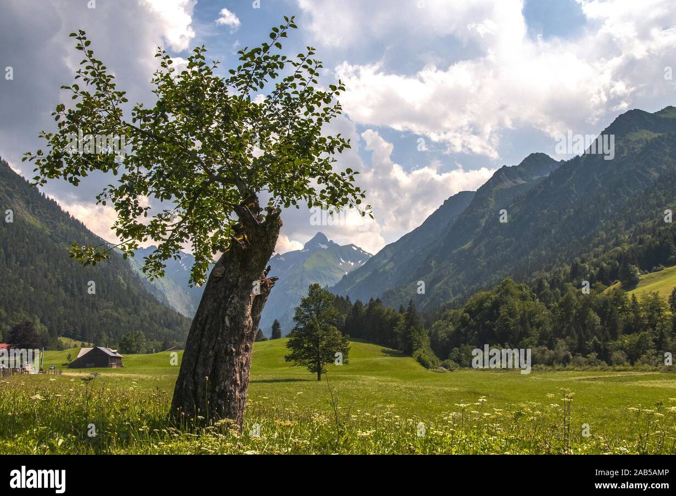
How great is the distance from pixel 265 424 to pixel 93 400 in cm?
632

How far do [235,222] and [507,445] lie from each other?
401 inches

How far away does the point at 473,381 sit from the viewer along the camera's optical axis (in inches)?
2546

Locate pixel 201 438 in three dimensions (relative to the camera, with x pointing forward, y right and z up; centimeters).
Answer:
(814, -261, -363)

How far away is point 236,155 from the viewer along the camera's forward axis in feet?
39.2

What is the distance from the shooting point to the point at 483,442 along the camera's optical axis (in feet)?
29.3

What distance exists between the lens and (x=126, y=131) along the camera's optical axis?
1137 centimetres

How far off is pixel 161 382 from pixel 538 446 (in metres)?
51.1

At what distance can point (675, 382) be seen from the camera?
1938 inches

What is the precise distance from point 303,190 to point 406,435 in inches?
268

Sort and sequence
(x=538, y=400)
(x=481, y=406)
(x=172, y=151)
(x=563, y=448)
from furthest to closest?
(x=538, y=400) → (x=481, y=406) → (x=172, y=151) → (x=563, y=448)

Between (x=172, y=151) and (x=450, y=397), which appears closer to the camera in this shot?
(x=172, y=151)

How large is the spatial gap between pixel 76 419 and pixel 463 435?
29.9ft

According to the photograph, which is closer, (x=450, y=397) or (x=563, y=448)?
(x=563, y=448)

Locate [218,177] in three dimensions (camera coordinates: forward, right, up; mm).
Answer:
(12187, -3457, 2046)

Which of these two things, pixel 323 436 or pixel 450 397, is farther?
pixel 450 397

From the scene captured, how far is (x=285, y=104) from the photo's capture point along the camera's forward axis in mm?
12317

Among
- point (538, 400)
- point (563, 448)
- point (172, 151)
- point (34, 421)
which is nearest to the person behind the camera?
point (563, 448)

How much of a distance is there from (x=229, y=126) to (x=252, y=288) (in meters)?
4.79

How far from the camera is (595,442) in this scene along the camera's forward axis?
944cm

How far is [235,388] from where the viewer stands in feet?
35.1

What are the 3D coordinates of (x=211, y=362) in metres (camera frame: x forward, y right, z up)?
(10.64, -3.18, -2.86)

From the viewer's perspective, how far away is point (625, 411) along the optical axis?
2720 centimetres
